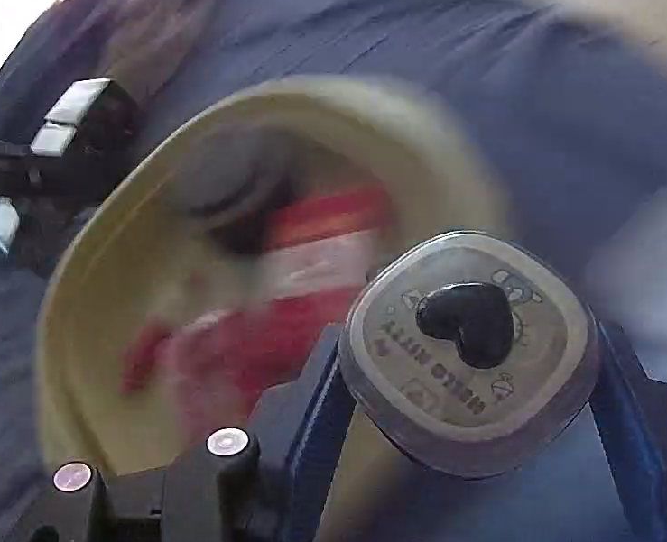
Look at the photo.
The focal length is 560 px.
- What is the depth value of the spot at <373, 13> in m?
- 0.524 m
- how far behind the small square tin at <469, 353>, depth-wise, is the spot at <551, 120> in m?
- 0.260 m
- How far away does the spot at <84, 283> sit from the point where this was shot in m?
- 0.367 m
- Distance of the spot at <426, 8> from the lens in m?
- 0.491 m
